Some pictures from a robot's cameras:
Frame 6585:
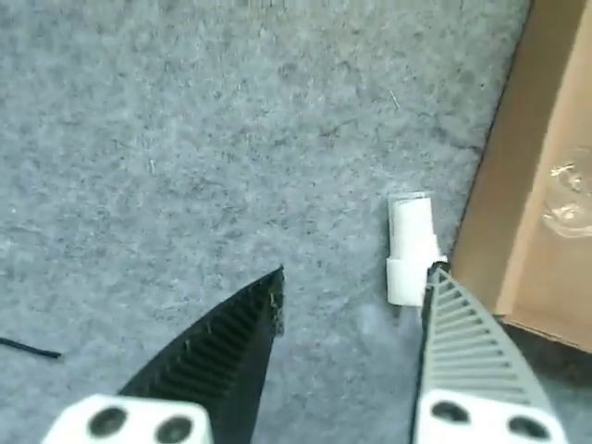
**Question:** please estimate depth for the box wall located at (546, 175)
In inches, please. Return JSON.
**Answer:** {"value_in": 5}

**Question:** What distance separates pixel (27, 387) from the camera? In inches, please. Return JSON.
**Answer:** {"value_in": 6}

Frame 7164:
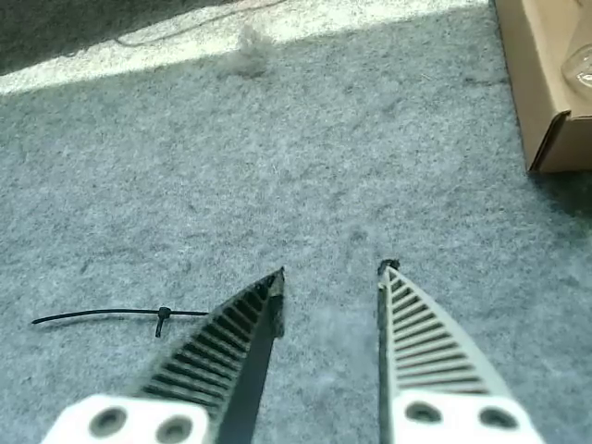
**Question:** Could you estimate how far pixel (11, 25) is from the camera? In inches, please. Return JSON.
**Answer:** {"value_in": 14}

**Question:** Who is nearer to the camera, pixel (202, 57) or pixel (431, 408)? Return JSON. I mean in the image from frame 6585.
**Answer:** {"value": "pixel (431, 408)"}

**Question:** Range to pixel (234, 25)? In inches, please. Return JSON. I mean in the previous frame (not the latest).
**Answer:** {"value_in": 6}

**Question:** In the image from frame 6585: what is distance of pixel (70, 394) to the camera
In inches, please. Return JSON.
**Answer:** {"value_in": 6}

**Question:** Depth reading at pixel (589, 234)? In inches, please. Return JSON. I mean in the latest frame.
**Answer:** {"value_in": 7}

